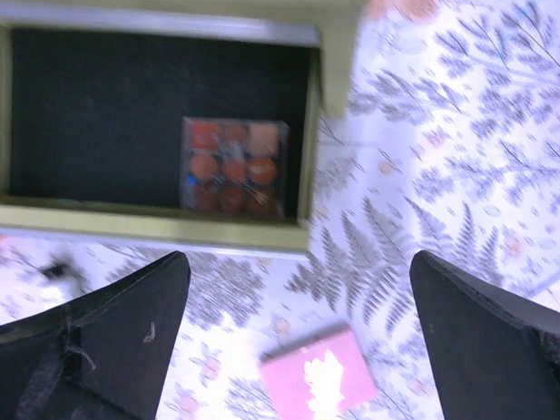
Camera distance of the surface at [46, 251]? Reply in plain English.

The surface at [46, 251] has a depth from the camera of 315 mm.

How much distance separates the camera from the surface at [216, 67]? Reply in plain English.

Measured from the camera, the surface at [216, 67] is 279 mm away.

What's the range from the camera to the surface at [63, 57]? Reply in plain English.

From where the picture was taken, the surface at [63, 57] is about 292 mm away.

how far away is the surface at [216, 67] from the surface at [46, 251]
Reply in plain English.

The direct distance between the surface at [46, 251] and the surface at [216, 67] works out to 195 mm.

Report the point-to-point distance between the surface at [70, 374] and the surface at [189, 316]. Reply in plain English.

Going straight from the surface at [70, 374] to the surface at [189, 316] covers 231 mm.

The surface at [187, 312] and the surface at [542, 341]: which one is nearer to the camera? Reply in plain English.

When the surface at [187, 312] and the surface at [542, 341] are compared by distance to the camera, the closer is the surface at [542, 341].

Looking at this photo, is the surface at [70, 374] farther from the camera than the surface at [189, 316]?

No.

